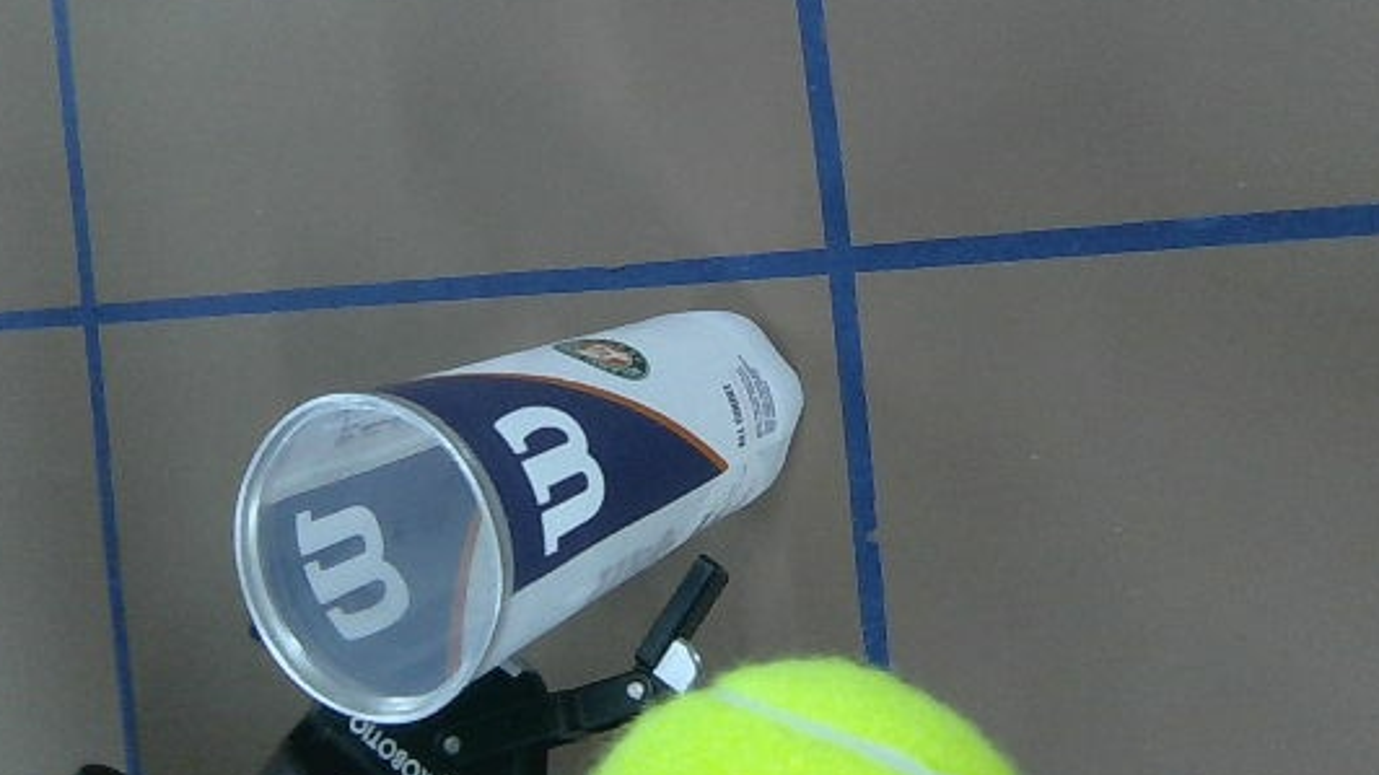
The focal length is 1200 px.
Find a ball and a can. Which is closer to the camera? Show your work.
Ball: pixel (807, 755), depth ≈ 14.2 cm
Can: pixel (428, 522), depth ≈ 33.9 cm
Comparison: 14.2 < 33.9
Closer: ball
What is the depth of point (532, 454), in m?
0.286
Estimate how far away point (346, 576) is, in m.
0.311
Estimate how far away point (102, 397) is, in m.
0.611
